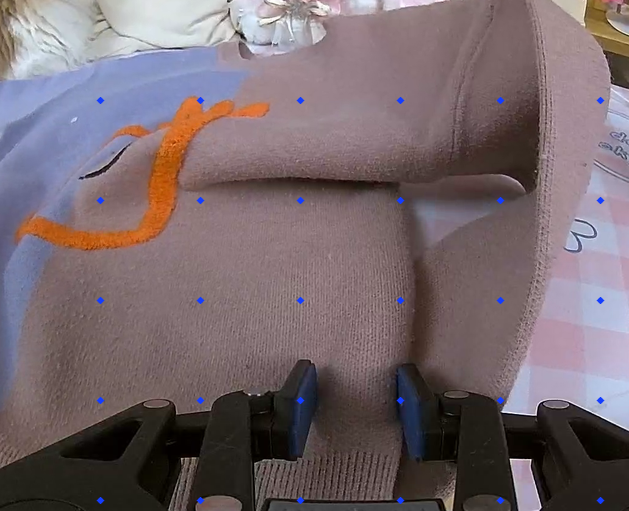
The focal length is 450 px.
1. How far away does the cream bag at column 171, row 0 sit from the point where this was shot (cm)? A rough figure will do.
46cm
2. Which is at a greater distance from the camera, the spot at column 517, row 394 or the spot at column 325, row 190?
The spot at column 325, row 190
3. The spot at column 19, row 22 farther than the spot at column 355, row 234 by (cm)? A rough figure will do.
22cm
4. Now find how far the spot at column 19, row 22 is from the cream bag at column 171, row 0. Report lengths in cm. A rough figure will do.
19cm
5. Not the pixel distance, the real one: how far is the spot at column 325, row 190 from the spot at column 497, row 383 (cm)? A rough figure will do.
12cm
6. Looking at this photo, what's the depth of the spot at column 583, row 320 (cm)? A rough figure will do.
18cm
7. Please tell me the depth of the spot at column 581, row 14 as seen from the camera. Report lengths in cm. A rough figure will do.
35cm
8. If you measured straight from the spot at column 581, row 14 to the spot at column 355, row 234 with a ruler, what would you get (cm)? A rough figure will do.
38cm
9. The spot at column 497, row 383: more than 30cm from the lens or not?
No
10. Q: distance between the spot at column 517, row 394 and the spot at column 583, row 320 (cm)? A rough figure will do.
5cm
